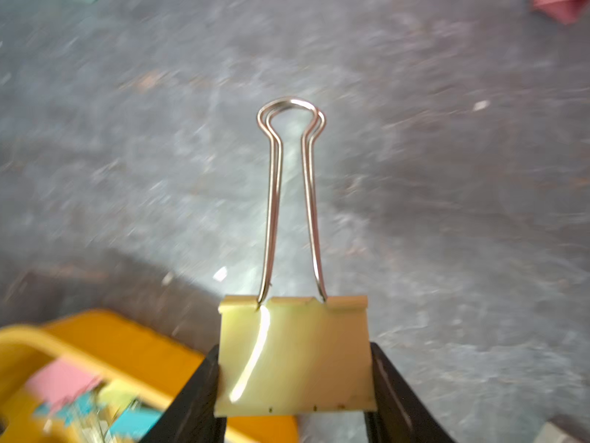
The spot at pixel [226, 326] has a depth from the camera of 85mm.
The photo places the spot at pixel [478, 182] at a depth of 192mm.
Along the camera's viewing axis, the spot at pixel [173, 227] is 219mm out.
The spot at pixel [173, 227] lies at a distance from the spot at pixel [223, 390] of about 169mm.
